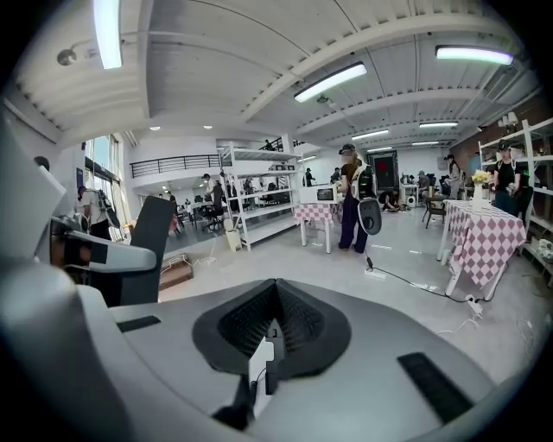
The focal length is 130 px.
Q: Roughly how far is point 356,229 from point 308,281 in the actual scene in feet? Roughly is fine. Leave out the unit.
A: 6
Q: Quick one: point 269,146 nearer the lens than point 356,229? Return a boolean.
A: false
Q: Give the depth of point 298,135 relative to the camera. Answer in feet. Roughly is fine. Leave out the unit.
A: 13
Q: How far is point 265,250 from point 266,210 in feet? Roughly is fine. Leave out the unit.
A: 3
Q: Need depth of point 265,250 from the camera. Answer in feet. Roughly is fine. Leave out the unit.
A: 8
Q: Find the distance between point 308,281 and the camera. Answer in feet. Roughly is fine. Leave out the unit.
A: 5
Q: Measured from the camera, is point 349,272 farther than point 266,210? Return a boolean.
A: false
